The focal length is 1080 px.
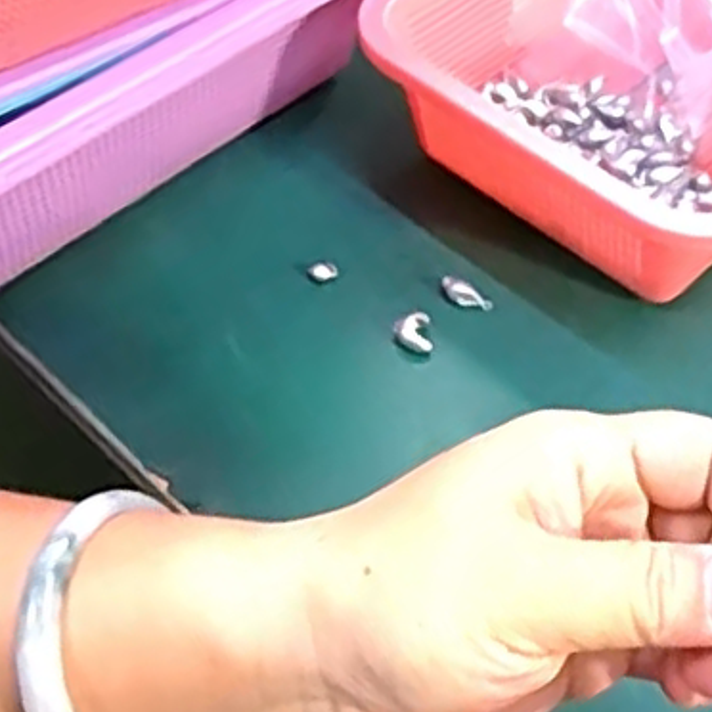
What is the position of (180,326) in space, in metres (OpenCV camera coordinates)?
(-0.069, -0.012, 0.441)

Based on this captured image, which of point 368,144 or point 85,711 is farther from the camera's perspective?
point 368,144

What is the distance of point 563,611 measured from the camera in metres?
0.22

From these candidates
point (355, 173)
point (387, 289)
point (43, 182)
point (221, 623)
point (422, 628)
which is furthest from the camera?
point (355, 173)

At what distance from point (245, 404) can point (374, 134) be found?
0.536 ft

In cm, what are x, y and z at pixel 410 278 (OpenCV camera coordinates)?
(2.3, -3.2, 44.7)

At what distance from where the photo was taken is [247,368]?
1.413 feet

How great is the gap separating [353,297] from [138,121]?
0.11m

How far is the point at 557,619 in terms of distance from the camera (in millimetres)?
219

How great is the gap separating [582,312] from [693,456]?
0.671 ft

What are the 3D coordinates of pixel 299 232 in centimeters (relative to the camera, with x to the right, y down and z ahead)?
(-2.4, -5.3, 46.2)

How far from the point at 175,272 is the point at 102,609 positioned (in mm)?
222

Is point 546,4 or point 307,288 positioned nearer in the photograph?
point 307,288

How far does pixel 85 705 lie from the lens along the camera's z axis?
0.26 m

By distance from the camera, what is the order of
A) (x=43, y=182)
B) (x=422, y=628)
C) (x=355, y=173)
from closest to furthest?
(x=422, y=628)
(x=43, y=182)
(x=355, y=173)

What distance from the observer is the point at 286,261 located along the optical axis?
1.489 feet

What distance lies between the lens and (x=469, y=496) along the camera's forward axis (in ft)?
0.77

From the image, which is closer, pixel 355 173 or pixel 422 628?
pixel 422 628

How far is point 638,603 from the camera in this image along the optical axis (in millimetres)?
219

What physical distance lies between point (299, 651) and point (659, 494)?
87mm

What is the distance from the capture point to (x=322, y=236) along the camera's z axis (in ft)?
1.51

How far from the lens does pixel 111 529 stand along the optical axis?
0.27 metres

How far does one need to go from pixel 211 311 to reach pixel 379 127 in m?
0.14
